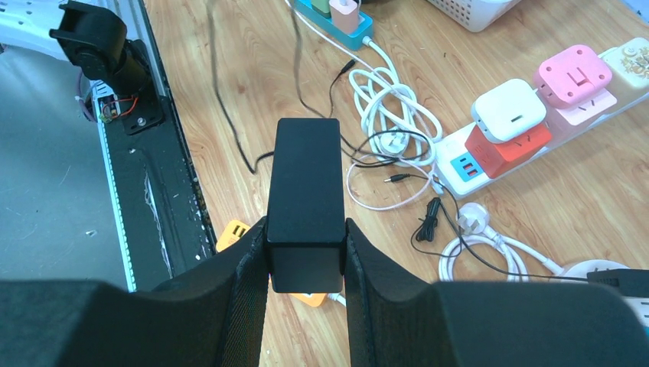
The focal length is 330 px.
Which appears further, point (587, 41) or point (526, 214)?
point (587, 41)

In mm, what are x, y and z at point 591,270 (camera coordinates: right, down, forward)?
(298, 98, 361)

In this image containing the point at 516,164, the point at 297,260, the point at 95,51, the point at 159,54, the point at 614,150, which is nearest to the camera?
the point at 297,260

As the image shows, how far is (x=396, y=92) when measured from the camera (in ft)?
1.535

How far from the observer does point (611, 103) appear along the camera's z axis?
0.360 m

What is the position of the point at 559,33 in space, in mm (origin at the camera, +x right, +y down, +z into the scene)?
(366, -227, 500)

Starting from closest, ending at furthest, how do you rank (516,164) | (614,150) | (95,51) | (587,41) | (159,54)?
(516,164) < (614,150) < (95,51) < (587,41) < (159,54)

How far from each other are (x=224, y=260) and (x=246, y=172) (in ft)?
1.365

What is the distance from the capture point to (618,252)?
1.273 feet

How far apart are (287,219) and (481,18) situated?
50.0 centimetres

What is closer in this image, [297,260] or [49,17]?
[297,260]

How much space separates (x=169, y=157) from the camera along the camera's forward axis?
52.7 cm

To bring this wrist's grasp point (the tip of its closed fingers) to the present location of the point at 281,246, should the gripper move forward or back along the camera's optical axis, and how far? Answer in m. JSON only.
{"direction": "back", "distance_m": 0.032}

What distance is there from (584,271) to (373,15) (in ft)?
1.574

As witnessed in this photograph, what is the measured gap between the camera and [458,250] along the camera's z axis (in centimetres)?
41.1

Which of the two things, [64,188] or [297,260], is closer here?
[297,260]

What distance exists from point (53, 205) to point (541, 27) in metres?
0.825

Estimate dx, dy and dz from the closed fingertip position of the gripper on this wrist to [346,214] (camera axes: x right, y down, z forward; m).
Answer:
(0.040, 0.026, 0.305)

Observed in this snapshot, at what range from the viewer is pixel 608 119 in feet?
1.455

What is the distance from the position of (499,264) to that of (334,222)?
366 mm

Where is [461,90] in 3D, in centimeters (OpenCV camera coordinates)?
(21.0, -13.6, 49.2)

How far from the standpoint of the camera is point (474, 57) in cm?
50.7

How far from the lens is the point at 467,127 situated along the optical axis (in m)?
0.440

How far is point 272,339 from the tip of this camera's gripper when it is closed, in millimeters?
324

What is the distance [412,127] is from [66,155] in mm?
573

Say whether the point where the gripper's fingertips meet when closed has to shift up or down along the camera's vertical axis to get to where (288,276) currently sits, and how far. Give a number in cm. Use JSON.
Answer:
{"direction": "down", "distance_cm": 1.8}

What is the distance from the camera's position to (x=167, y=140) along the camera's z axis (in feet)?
1.769
